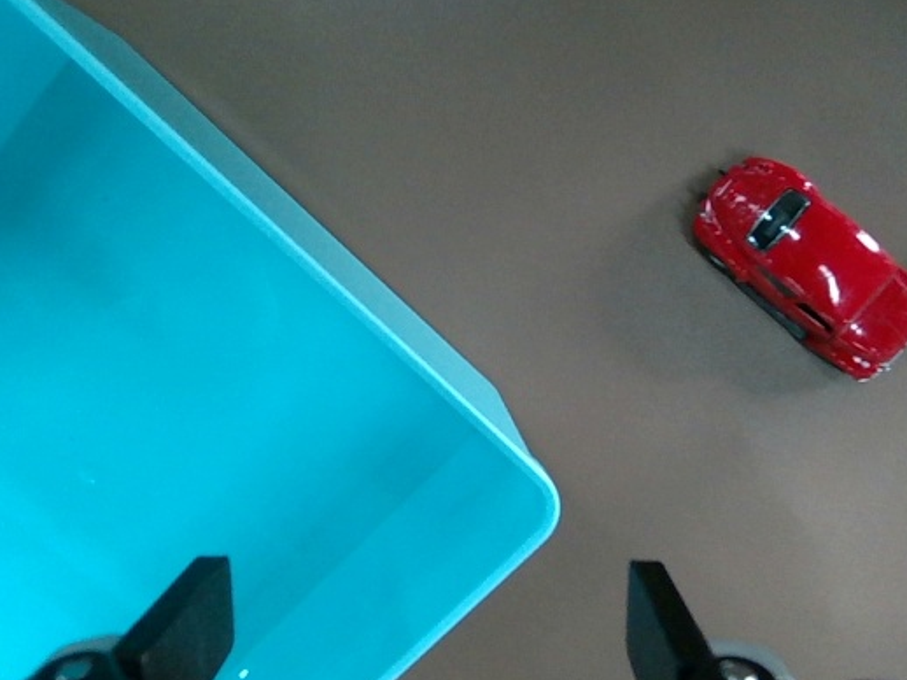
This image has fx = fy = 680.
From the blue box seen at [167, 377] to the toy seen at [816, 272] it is 10.6 in.
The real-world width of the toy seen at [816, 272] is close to 1.9 in.
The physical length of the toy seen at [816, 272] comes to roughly 3.9 in.
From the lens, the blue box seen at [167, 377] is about 11.5 in away.
